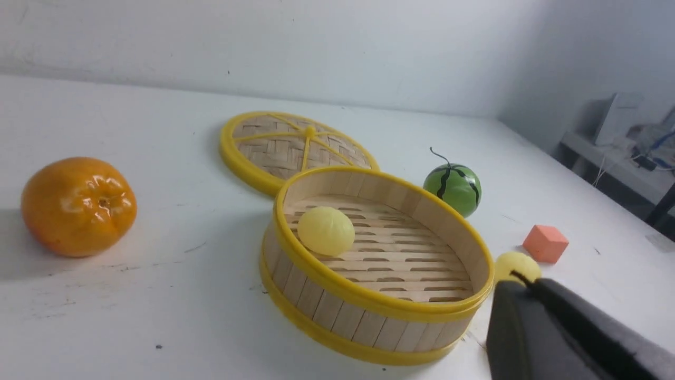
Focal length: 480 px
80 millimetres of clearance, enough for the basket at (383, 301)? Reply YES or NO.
NO
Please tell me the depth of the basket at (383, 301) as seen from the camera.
Somewhere near 36.5 centimetres.
